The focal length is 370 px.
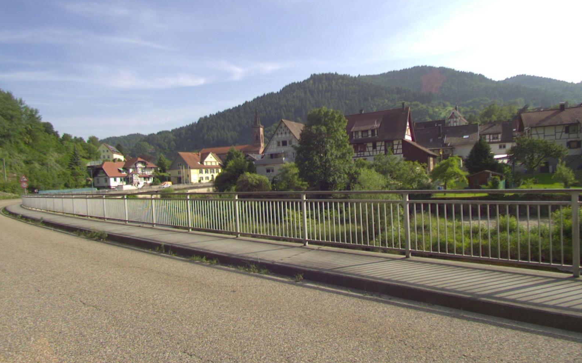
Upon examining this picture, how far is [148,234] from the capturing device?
11704 millimetres

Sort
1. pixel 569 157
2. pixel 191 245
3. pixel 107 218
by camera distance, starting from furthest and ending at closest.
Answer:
pixel 569 157 → pixel 107 218 → pixel 191 245

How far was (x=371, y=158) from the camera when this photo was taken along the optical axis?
67368 mm

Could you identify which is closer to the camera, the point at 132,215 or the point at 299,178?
the point at 132,215

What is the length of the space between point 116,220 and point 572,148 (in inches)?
2745

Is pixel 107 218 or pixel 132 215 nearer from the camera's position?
pixel 132 215

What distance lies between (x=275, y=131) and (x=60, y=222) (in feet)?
192

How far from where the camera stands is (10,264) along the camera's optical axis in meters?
8.25

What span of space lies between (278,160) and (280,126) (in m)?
8.11

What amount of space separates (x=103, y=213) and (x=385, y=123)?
5949 cm

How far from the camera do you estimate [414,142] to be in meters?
72.5

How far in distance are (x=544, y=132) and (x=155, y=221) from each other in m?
68.3

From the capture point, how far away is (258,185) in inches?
2374

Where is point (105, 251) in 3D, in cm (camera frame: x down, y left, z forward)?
(187, 516, 1014)

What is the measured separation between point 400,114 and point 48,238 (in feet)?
209

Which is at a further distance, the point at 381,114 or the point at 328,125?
the point at 381,114

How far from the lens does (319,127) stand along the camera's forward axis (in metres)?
48.6

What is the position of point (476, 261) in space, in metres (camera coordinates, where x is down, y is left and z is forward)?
(5.98, -14.21, 28.51)

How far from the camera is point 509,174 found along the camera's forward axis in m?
50.7

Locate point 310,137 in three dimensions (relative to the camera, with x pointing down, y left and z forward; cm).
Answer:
(-567, -253, 4883)

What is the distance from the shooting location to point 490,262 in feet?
91.0

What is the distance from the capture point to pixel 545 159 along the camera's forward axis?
5338 cm

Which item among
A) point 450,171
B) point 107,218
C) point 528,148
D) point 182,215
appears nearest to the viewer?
point 182,215
